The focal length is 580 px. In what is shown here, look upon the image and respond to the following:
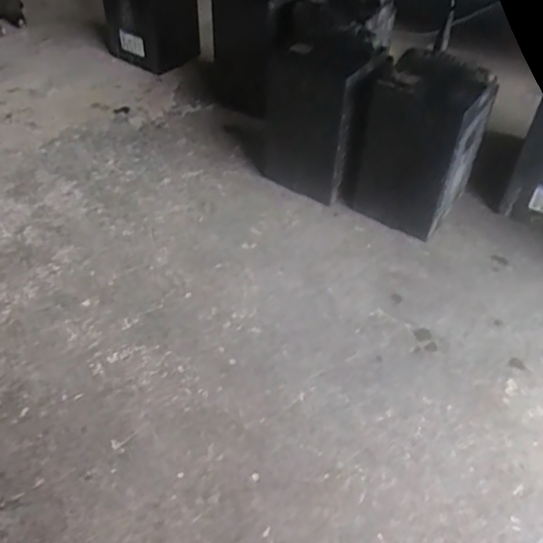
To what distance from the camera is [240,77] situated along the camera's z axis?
4.304 feet

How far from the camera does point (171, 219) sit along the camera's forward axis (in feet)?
3.474

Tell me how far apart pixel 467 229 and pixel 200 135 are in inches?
22.71

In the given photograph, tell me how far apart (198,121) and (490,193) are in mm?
629

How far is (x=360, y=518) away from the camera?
2.268 ft

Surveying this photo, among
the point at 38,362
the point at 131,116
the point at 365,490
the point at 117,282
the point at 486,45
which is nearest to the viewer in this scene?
the point at 365,490

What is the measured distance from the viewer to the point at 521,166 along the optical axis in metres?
1.020

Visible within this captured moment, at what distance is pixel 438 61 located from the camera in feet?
3.039

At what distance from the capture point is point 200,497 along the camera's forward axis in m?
0.707

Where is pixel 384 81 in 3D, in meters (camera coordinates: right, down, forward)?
(0.178, -0.301, 0.917)

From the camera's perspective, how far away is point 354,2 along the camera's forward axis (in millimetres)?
1119

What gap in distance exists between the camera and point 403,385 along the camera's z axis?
820mm

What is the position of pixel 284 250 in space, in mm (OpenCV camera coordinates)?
(22, -37, 1006)

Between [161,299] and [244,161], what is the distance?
395 mm

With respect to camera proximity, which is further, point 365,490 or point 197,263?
point 197,263

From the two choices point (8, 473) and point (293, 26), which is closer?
point (8, 473)

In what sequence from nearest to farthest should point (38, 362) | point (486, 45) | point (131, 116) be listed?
point (38, 362) → point (131, 116) → point (486, 45)

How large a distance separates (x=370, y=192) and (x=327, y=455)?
497 millimetres

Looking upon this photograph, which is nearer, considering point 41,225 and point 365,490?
point 365,490

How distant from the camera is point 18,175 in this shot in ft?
3.682

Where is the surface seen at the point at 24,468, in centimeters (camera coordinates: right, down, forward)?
(-30.8, 24.7, 72.4)

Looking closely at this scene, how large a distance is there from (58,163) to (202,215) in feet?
1.079

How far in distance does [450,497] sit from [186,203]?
67.4cm
